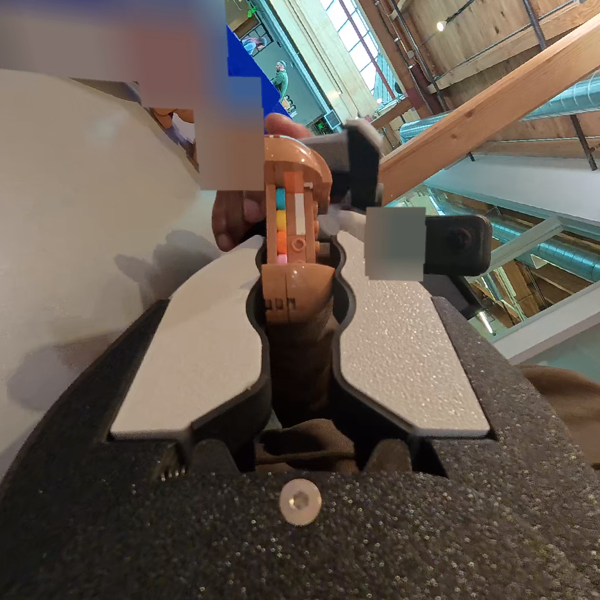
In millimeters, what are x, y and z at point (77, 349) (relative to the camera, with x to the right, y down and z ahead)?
(-88, 18, 143)

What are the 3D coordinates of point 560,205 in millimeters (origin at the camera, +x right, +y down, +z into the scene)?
(2221, -832, 2882)

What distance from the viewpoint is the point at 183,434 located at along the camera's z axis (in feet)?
0.21

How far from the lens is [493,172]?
4.30 metres

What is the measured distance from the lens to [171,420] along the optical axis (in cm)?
6.7

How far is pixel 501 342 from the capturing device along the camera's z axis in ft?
6.99

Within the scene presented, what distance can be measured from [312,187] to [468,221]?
0.17 metres

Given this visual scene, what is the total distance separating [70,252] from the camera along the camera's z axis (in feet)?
0.54

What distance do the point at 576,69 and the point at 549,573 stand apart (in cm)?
206.2

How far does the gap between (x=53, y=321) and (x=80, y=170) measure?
110mm

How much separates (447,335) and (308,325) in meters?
0.21

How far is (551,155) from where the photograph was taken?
3.73 m

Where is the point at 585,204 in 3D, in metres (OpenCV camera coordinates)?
(2.256, -0.773, 2.663)

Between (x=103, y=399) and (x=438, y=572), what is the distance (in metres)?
0.06

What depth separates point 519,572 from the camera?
4.7 cm

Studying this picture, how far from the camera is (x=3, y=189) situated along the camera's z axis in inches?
5.83

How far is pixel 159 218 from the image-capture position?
0.26 m

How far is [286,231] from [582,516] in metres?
0.09
